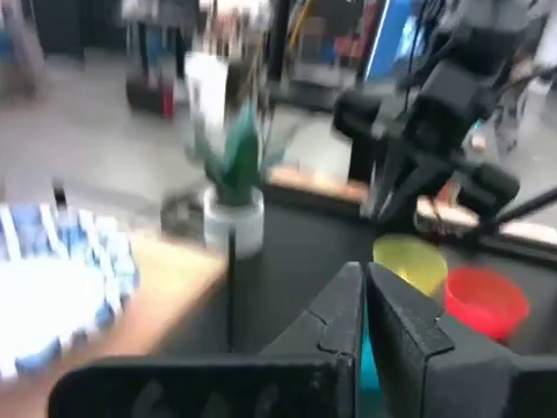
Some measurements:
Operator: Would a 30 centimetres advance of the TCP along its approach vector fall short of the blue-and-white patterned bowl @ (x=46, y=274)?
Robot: no
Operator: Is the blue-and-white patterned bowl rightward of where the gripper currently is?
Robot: no
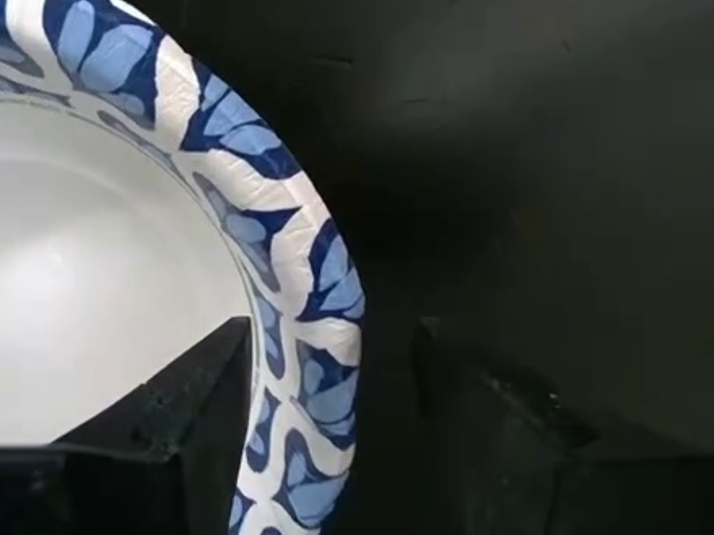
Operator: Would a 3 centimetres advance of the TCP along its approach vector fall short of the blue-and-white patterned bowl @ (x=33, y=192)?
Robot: yes
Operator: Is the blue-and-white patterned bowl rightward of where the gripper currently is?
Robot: no
